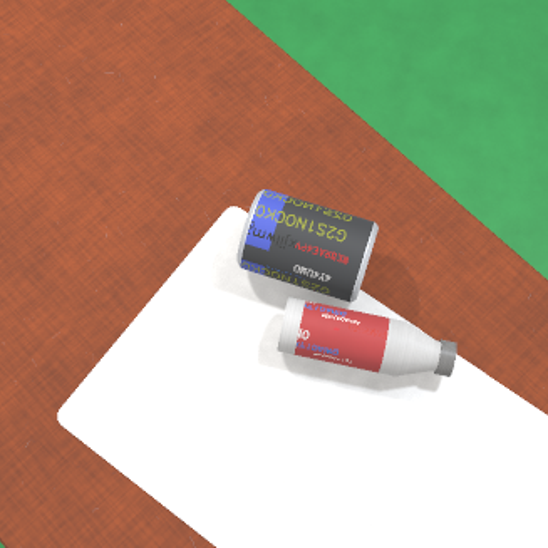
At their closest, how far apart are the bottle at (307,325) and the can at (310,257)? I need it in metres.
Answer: 0.007 m
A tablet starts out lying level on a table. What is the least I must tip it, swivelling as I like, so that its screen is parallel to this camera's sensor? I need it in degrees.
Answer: 22°
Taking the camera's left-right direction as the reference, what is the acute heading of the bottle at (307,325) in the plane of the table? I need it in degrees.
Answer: 12°
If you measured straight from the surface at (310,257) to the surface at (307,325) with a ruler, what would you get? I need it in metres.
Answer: 0.058 m
